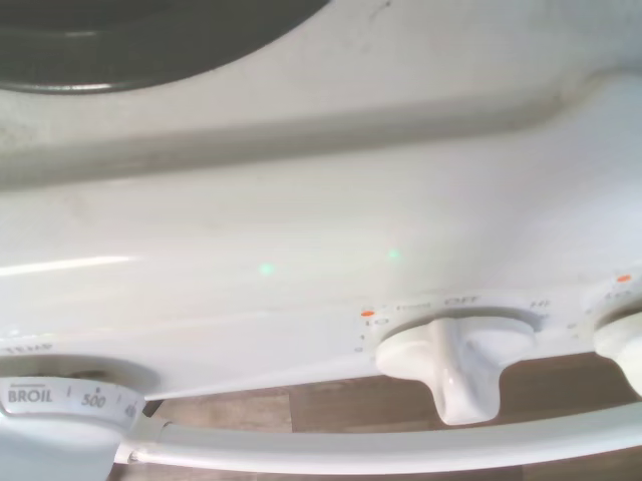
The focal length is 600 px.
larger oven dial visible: yes
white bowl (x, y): not visible
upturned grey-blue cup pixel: not in frame
